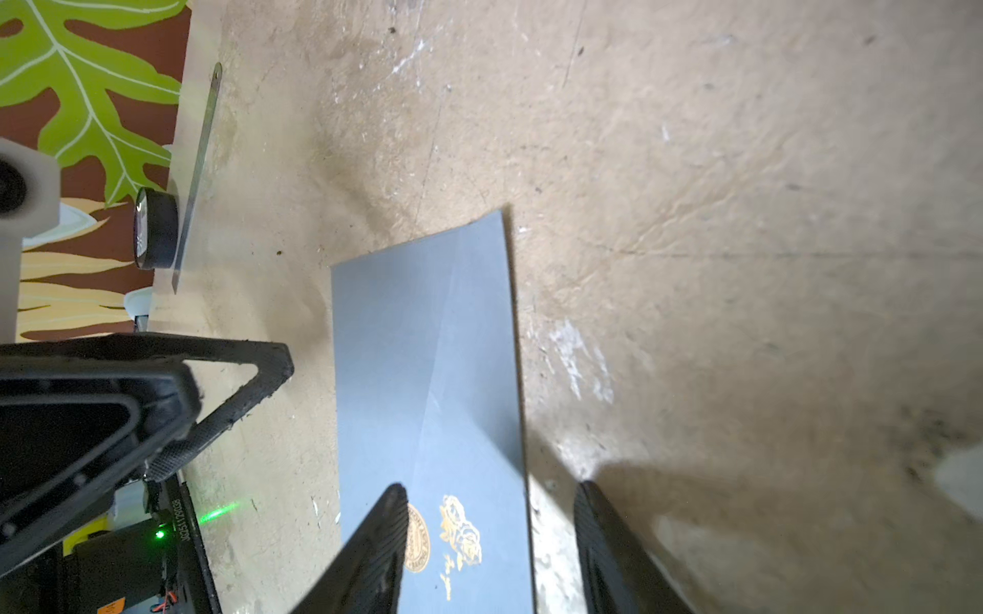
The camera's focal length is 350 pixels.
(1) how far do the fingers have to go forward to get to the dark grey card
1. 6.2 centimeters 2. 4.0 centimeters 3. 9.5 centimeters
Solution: 1
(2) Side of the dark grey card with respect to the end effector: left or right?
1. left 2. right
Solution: 1
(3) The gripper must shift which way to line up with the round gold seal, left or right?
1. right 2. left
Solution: 2
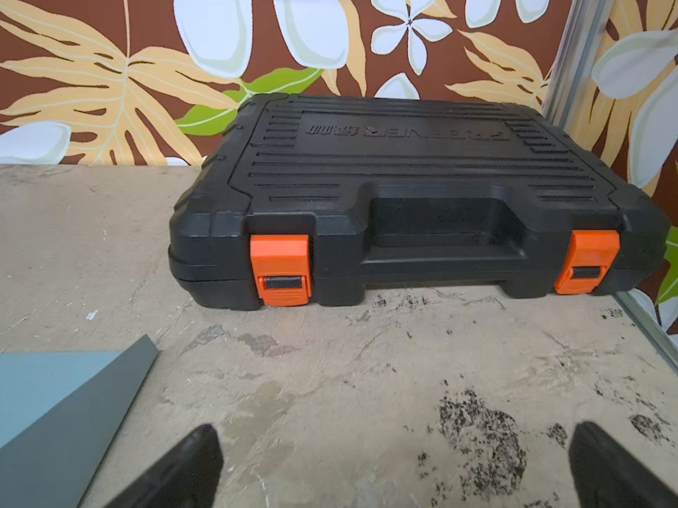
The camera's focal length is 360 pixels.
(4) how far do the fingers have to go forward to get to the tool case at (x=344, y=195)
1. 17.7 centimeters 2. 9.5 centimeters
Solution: 1
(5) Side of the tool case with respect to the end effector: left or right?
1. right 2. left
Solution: 2
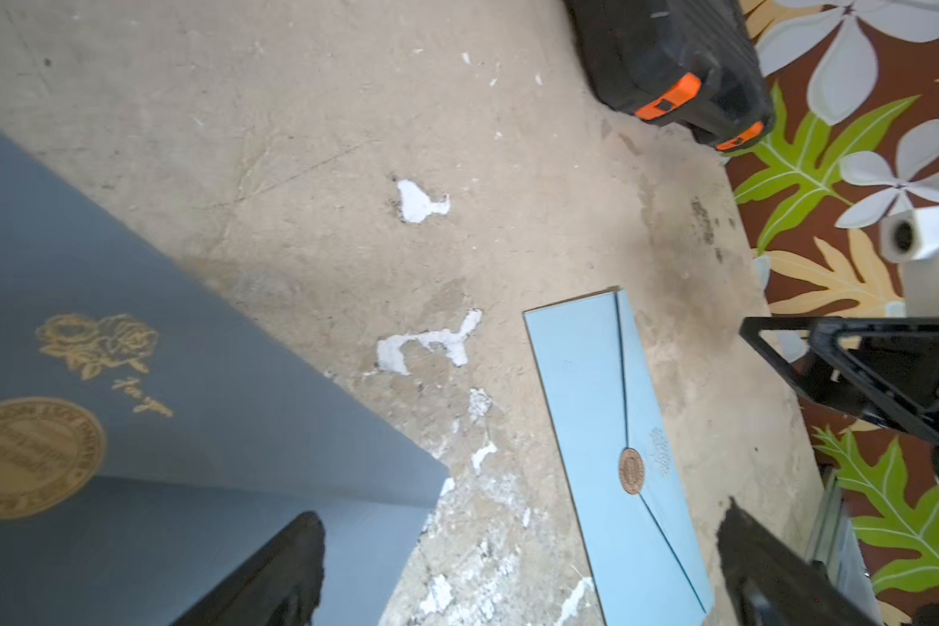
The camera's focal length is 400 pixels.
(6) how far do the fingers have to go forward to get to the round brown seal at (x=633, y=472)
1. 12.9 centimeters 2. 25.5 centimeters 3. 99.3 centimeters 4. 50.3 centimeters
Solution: 1
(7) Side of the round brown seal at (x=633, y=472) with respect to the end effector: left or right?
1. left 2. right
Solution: 2
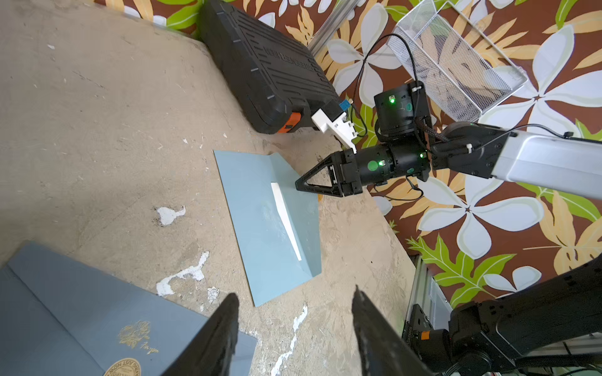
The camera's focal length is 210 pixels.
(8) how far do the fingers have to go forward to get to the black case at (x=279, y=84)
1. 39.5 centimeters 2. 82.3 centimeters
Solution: 1
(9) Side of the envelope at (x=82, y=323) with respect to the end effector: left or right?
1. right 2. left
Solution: 2
